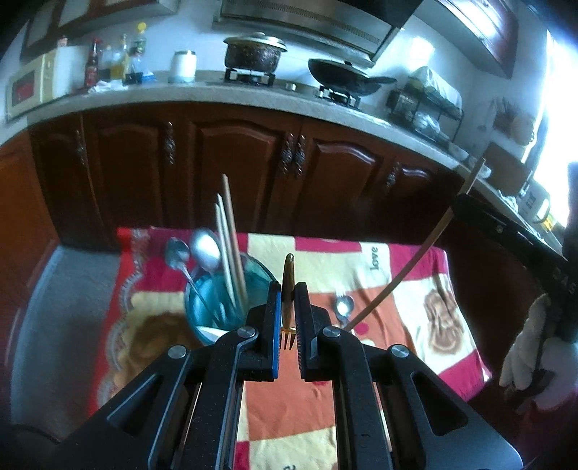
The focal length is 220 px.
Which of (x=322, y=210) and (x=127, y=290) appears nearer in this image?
(x=127, y=290)

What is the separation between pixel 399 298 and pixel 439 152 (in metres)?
0.705

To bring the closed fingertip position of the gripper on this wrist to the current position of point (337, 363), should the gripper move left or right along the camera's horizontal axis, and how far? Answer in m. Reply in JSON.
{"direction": "right", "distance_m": 0.019}

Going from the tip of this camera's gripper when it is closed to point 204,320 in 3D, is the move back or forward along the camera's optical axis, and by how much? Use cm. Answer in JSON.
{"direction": "forward", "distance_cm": 12.0}

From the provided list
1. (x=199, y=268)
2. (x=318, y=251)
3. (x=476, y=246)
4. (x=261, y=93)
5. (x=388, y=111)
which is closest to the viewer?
(x=199, y=268)

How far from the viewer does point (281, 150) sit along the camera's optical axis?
711 mm

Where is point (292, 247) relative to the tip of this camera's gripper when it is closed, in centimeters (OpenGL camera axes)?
(1.4, 1.4, -32.3)

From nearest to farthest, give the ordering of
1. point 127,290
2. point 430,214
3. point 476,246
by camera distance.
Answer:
point 127,290 → point 476,246 → point 430,214

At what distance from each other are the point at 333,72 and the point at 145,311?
96.8cm

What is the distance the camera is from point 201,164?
0.701m

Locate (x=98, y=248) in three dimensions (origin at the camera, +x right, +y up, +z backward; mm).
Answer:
(-970, -61, -852)

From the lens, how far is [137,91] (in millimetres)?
459

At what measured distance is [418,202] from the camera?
3.113ft

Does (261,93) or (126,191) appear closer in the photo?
(261,93)

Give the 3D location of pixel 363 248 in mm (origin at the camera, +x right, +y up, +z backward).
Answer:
(183, -28, -499)

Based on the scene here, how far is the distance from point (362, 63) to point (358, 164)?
2.415 ft

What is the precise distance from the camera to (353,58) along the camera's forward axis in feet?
2.936

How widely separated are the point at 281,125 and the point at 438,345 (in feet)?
2.485

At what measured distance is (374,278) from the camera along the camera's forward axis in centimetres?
48.3

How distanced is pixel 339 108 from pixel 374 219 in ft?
1.787

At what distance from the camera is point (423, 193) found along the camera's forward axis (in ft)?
3.002

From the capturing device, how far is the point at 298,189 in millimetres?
831

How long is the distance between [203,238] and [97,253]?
111.5 cm

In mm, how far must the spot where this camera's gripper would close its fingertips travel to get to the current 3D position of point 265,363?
61

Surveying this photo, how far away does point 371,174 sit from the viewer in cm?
82.1

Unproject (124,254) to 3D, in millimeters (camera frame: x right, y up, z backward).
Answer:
(-344, -38, -387)

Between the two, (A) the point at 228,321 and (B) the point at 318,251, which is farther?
(B) the point at 318,251
